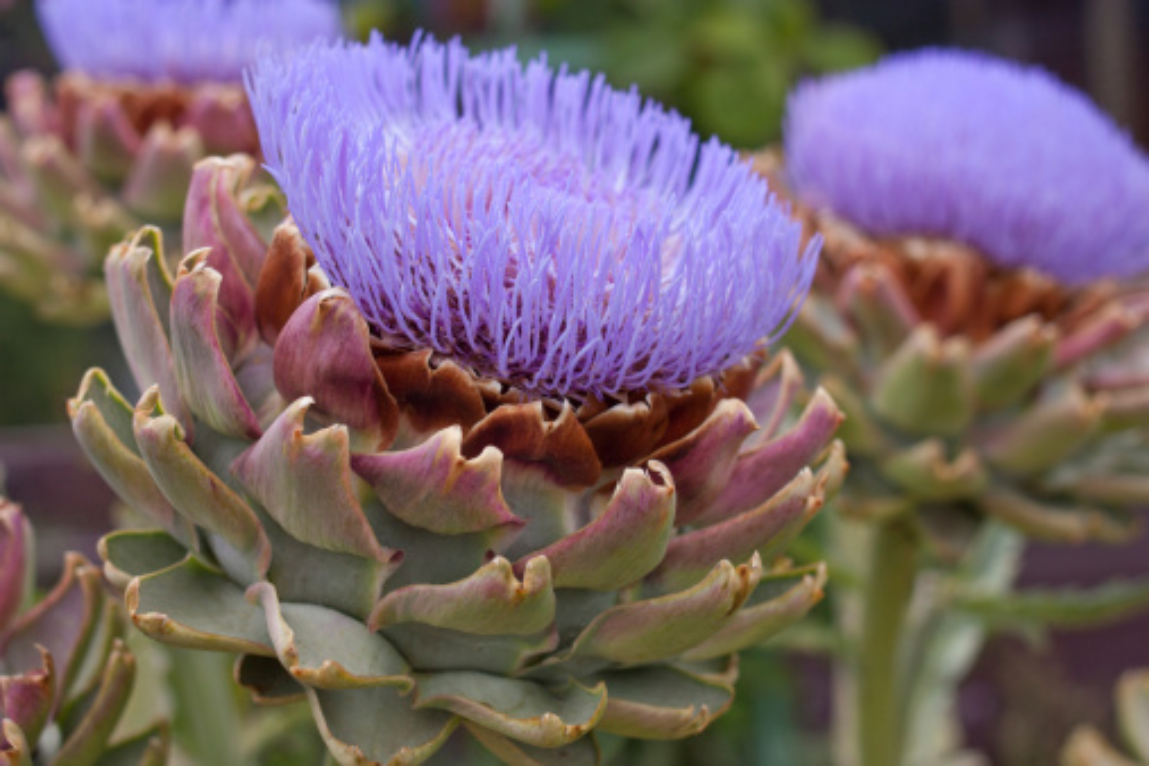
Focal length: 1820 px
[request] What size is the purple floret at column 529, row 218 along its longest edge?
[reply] About 8.4 centimeters
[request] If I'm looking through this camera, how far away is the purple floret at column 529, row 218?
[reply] About 25.5 centimeters
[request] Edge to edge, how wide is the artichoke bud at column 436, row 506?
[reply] About 10.8 centimeters
